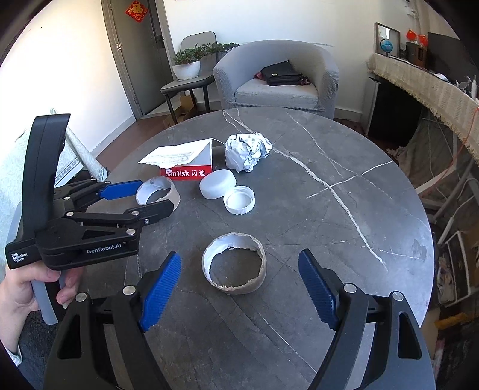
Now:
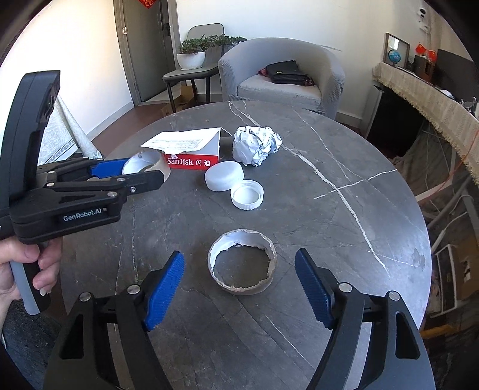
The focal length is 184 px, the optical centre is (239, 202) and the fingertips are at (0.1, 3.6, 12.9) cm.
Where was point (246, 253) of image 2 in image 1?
[239, 255]
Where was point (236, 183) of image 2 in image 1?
[228, 189]
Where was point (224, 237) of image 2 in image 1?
[217, 241]
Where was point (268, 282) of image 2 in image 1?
[259, 281]
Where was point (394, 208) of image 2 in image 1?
[391, 202]
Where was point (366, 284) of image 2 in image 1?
[362, 280]
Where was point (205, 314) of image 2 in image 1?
[203, 314]
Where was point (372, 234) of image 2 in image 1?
[367, 229]
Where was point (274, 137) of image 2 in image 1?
[263, 142]
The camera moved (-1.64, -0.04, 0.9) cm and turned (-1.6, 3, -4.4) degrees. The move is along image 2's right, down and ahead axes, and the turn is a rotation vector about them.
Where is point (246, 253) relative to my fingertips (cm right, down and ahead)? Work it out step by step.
Same point in image 1: (239, 255)
Lens distortion: small
Corrected for the turn = (239, 255) rotated by (1.6, -3, 4.4) degrees = (226, 249)
Shift in x = 226 - 246 = -20 px
Pixels from centre = 226 - 239 = -13 px
Depth = (focal length * move right - pixels from centre * move ahead) / shift = (184 * (-1.64) - (-13) * 0.9) / (-20) = (-301.76 - (-11.7)) / (-20) = -290.06 / (-20) = 14.5 cm
Right of the camera = (x - centre x) * depth / focal length = (246 - 239) * 14.5 / 184 = 0.6 cm
Down from the camera = (y - centre y) * depth / focal length = (253 - 202) * 14.5 / 184 = 4.0 cm
Offset = (right, down, depth) - fingertips = (0.6, 4.0, 14.5) - (0.1, 3.6, 12.9) = (0.5, 0.4, 1.6) cm
Would the fingertips close on that exact spot? maybe
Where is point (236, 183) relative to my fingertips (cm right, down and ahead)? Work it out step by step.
Same point in image 1: (228, 189)
Lens distortion: small
Corrected for the turn = (228, 189) rotated by (1.6, -3, 4.4) degrees = (219, 183)
Shift in x = 219 - 236 = -17 px
Pixels from centre = 219 - 239 = -20 px
Depth = (focal length * move right - pixels from centre * move ahead) / shift = (184 * (-1.64) - (-20) * 0.9) / (-17) = (-301.76 - (-18)) / (-17) = -283.76 / (-17) = 16.7 cm
Right of the camera = (x - centre x) * depth / focal length = (236 - 239) * 16.7 / 184 = -0.3 cm
Down from the camera = (y - centre y) * depth / focal length = (183 - 202) * 16.7 / 184 = -1.7 cm
Offset = (right, down, depth) - fingertips = (-0.3, -1.7, 16.7) - (0.1, 3.6, 12.9) = (-0.4, -5.3, 3.8) cm
Would the fingertips close on that exact spot? no
